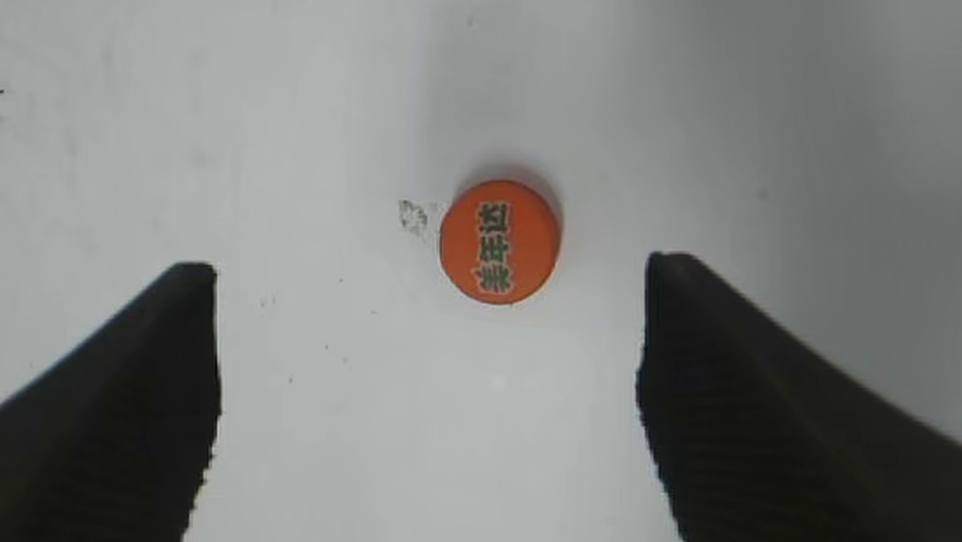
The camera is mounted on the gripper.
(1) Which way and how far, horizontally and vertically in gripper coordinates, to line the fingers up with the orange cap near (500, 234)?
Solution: Right 1.7 cm and down 3.0 cm.
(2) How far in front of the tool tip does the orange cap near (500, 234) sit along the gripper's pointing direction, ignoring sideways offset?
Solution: 7.6 cm.
